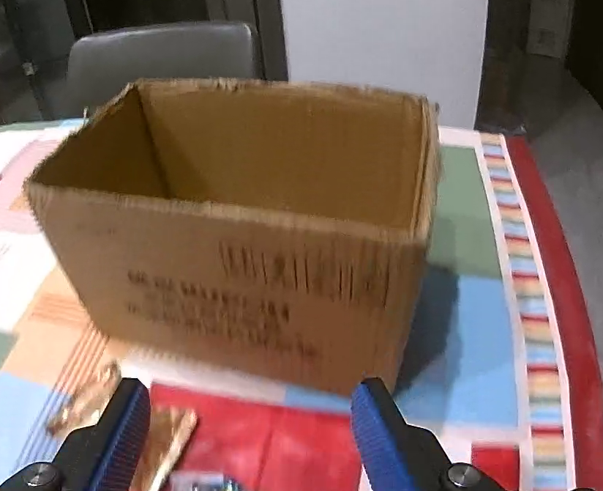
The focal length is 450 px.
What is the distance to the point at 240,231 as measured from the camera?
0.673 feet

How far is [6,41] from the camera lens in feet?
4.796

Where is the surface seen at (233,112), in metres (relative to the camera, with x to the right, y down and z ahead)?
(-0.050, -0.102, 0.331)

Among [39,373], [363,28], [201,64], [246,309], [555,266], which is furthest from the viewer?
[363,28]

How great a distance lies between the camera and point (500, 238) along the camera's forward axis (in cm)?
40.6

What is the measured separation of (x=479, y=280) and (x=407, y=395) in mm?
131

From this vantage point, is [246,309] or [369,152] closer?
[246,309]

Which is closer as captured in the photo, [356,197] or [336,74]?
[356,197]

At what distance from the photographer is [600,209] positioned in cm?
157.5

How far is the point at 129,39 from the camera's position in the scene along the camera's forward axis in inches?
25.85

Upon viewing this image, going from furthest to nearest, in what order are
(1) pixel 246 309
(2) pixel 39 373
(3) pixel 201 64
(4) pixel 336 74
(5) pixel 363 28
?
1. (4) pixel 336 74
2. (5) pixel 363 28
3. (3) pixel 201 64
4. (2) pixel 39 373
5. (1) pixel 246 309

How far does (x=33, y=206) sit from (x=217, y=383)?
0.575 feet

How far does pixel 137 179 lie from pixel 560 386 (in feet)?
1.238

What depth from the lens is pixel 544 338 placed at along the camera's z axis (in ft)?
1.047

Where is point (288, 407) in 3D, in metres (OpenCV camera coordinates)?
(-0.007, 0.109, 0.293)

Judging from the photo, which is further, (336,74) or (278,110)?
(336,74)

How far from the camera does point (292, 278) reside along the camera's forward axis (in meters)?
0.218

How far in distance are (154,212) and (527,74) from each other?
3.081 meters

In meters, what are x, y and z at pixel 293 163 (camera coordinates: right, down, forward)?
(-0.005, -0.064, 0.349)

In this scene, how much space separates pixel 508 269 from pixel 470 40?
104.8 cm

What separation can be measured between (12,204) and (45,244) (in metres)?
0.125

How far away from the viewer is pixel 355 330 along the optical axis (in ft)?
0.760

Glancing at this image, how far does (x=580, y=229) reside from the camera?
148.7 centimetres
